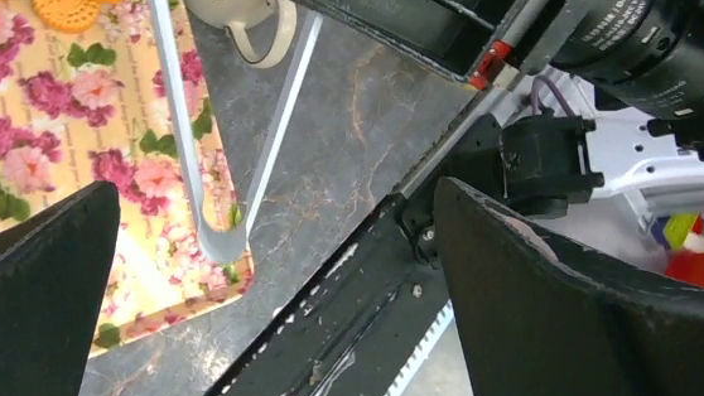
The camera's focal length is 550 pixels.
Input: In the frame, is the tray at (29, 106) right or left of the jaws?
Output: left
Input: Is 30 centimetres of forward travel too little to carry the fingertips to the point where they line up with the tray at (29, 106)? Write 1 for yes and 0 for no.
Output: 0
